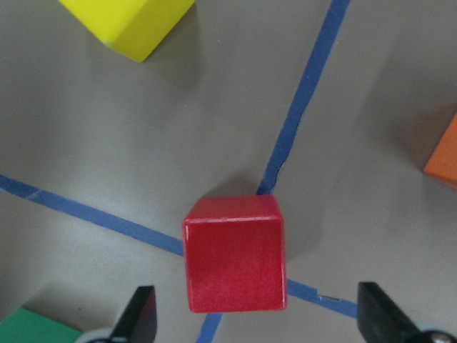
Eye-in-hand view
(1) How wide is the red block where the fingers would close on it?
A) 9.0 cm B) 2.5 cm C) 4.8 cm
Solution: C)
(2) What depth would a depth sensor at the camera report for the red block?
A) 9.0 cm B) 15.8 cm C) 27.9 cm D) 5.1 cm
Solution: B)
